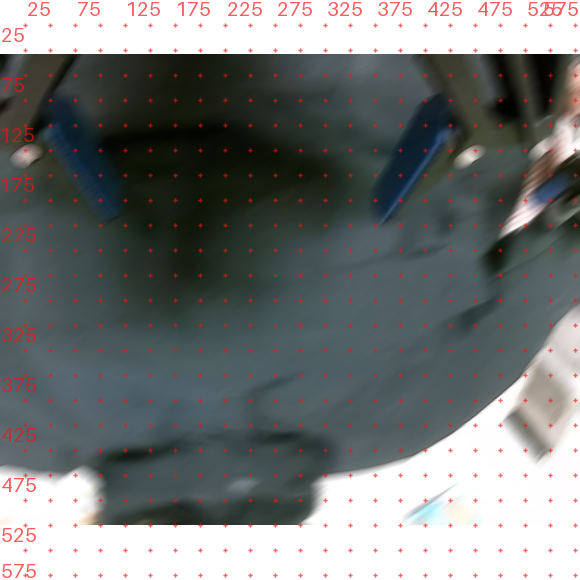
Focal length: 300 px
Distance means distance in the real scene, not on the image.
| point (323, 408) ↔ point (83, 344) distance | 22 centimeters. |
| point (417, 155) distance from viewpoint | 8 centimeters. |
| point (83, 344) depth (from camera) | 16 centimeters. |
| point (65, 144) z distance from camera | 6 centimeters. |
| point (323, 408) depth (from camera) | 28 centimeters. |
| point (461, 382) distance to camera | 30 centimeters. |
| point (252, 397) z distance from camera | 26 centimeters. |
